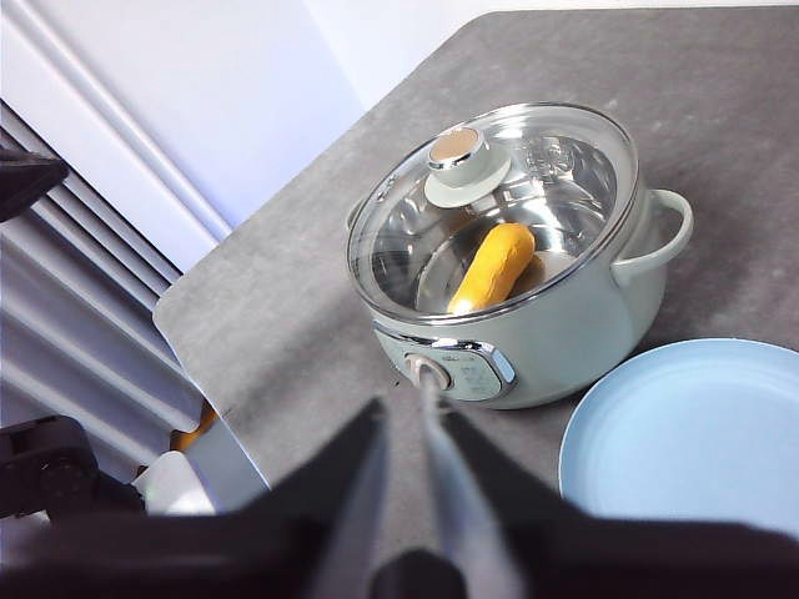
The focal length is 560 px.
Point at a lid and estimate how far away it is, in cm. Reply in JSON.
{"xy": [551, 169], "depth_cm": 46.5}
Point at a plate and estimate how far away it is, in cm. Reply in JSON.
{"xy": [687, 433], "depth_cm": 38.8}
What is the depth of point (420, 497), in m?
0.455
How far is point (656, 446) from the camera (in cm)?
39.3
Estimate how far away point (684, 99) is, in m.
0.616
